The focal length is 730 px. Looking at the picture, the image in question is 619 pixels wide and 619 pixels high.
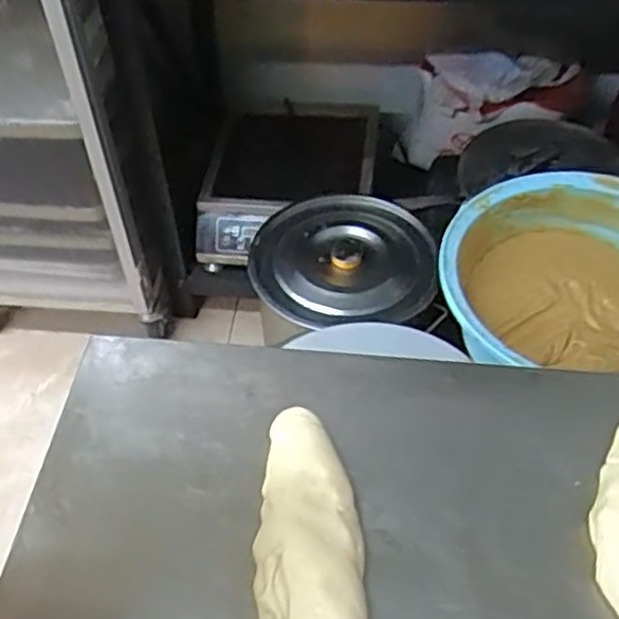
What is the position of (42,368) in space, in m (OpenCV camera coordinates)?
(-0.586, 0.131, 1.592)

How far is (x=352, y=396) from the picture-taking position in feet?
1.676

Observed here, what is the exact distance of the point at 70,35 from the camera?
3.507ft

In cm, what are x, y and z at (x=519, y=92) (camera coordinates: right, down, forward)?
(43.8, -45.3, 156.3)

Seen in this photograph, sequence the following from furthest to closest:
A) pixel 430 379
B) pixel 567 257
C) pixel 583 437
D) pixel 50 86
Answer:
1. pixel 50 86
2. pixel 567 257
3. pixel 430 379
4. pixel 583 437

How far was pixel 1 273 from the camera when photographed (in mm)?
1512

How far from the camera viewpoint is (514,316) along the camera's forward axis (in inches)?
40.88

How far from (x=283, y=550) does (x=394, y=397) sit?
14.9 centimetres

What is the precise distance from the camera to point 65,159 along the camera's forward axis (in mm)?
1285

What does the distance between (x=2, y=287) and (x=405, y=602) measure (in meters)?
1.340

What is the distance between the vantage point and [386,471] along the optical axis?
1.518 ft

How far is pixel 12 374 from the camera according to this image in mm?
1559

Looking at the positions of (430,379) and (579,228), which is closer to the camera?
(430,379)

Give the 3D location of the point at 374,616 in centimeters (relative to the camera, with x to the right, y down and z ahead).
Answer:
(3.6, 17.3, 40.8)

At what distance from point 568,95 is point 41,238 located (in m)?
1.138

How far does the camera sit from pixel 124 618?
407 millimetres

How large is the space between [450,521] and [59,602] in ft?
0.776

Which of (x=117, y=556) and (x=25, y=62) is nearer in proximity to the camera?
(x=117, y=556)

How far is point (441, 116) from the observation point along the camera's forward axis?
65.70 inches

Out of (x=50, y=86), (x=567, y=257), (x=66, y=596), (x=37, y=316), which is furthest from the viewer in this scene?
(x=37, y=316)

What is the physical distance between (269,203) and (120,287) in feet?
1.144

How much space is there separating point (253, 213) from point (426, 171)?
1.606ft

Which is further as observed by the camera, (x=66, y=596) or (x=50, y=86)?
(x=50, y=86)
